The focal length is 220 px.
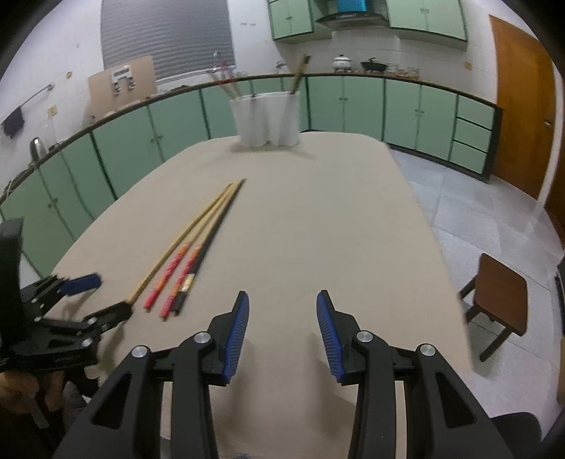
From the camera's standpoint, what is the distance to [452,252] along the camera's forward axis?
80.8 cm

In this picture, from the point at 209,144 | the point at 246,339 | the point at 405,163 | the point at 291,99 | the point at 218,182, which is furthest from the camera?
the point at 405,163

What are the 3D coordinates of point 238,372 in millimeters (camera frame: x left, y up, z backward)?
(29, -88, -123)

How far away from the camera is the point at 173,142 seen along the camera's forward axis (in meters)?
1.35

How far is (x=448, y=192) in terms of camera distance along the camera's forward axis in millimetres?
1208

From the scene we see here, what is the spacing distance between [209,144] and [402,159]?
70.27 inches

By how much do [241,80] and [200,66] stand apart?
25.19 inches

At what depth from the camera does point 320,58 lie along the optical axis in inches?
83.44

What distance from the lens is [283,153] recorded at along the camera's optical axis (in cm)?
42.1

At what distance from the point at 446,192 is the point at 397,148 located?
885 millimetres

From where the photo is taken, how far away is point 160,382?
0.06 m

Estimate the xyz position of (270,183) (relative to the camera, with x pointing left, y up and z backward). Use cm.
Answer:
(1.8, 8.5, -31.9)

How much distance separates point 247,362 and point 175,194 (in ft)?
1.01

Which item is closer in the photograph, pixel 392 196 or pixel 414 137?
pixel 392 196

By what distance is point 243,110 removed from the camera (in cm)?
41.0

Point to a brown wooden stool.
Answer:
[501, 300]

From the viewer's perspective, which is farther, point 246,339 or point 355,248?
point 355,248

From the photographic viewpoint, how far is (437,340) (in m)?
0.12
